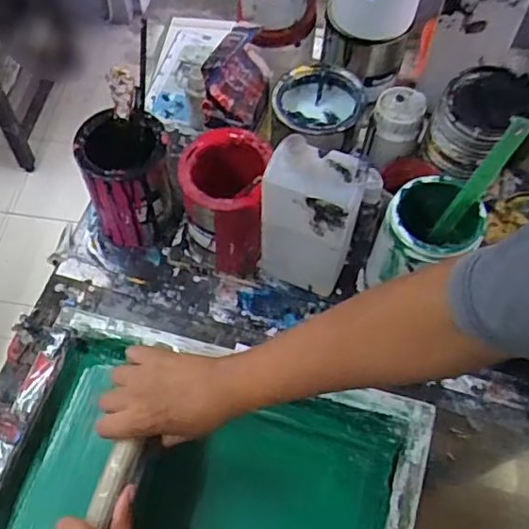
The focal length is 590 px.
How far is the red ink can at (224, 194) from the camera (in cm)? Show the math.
Edges: (233, 128), (217, 271)
True size ≈ 17.7 cm
Size in the image = √((233 - 217)² + (271 - 128)²) = 144 px
Depth = focal length · true size / size in the image = 590 · 17.7 / 144 = 72.5 cm
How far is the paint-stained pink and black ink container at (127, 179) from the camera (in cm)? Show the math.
Edges: (111, 108), (138, 249)
True size ≈ 18.3 cm
Size in the image = √((138 - 111)² + (249 - 108)²) = 144 px
Depth = focal length · true size / size in the image = 590 · 18.3 / 144 = 75.0 cm
